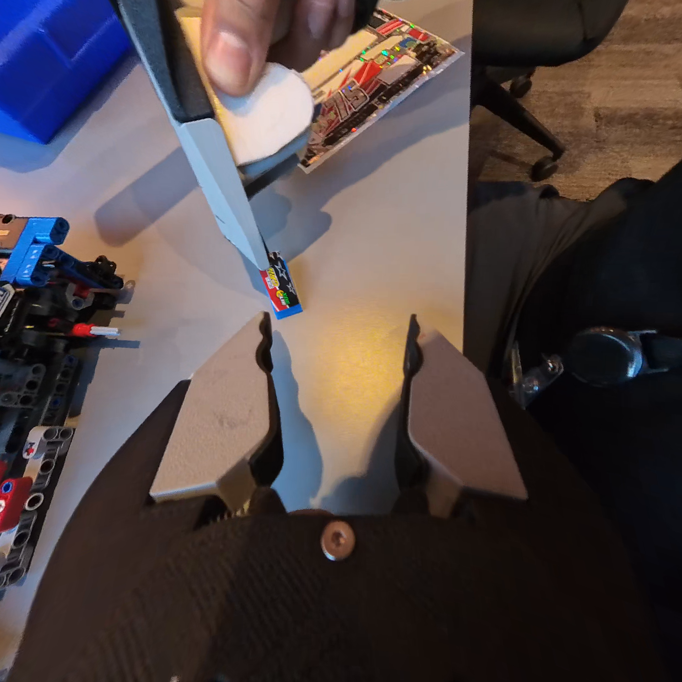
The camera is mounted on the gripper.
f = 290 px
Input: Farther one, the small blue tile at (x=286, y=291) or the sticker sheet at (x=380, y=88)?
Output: Of the small blue tile at (x=286, y=291) and the sticker sheet at (x=380, y=88), the one sitting further away is the sticker sheet.
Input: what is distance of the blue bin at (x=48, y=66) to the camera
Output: The blue bin at (x=48, y=66) has a depth from the camera of 20.9 centimeters.
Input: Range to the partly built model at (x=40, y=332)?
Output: The partly built model at (x=40, y=332) lies at roughly 15.7 centimeters from the camera.
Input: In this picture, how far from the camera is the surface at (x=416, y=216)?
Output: In this image, the depth of the surface at (x=416, y=216) is roughly 18.3 centimeters.
